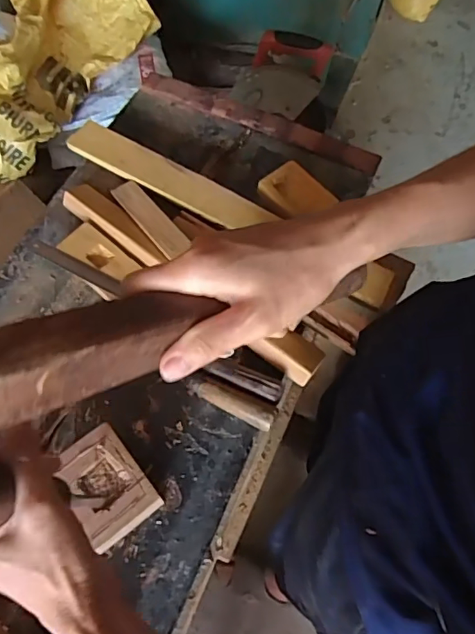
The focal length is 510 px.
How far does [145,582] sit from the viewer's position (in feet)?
1.71

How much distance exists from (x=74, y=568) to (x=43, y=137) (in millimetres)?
1090

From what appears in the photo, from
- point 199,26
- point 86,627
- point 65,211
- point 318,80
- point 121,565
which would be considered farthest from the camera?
point 199,26

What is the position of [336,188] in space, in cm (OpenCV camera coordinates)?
(13.9, -18.6, 74.0)

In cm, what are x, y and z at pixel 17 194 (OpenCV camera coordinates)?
(-47.7, -26.5, 106.4)

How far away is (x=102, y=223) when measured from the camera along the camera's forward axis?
661 mm

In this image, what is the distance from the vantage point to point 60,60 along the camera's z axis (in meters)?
1.25

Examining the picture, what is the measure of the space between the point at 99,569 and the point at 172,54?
1719 millimetres

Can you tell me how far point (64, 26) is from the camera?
1260 mm

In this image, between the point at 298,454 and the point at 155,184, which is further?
the point at 298,454

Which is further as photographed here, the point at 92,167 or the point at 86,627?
the point at 92,167

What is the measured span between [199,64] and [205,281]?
1.63 meters

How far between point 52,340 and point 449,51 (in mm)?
2073

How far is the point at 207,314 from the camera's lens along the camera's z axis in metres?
0.29

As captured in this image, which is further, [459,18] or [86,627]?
[459,18]

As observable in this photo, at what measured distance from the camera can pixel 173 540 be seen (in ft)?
1.77

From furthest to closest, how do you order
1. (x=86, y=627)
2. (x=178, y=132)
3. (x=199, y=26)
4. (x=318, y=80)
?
(x=199, y=26) > (x=318, y=80) > (x=178, y=132) > (x=86, y=627)

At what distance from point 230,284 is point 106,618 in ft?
0.63

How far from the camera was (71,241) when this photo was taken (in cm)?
65.1

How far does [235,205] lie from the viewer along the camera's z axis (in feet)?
2.23

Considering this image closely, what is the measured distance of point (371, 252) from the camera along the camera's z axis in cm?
29.4

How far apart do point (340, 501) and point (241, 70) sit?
1493 mm

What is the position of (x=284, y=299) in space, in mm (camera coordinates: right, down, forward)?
(25, -10, 280)
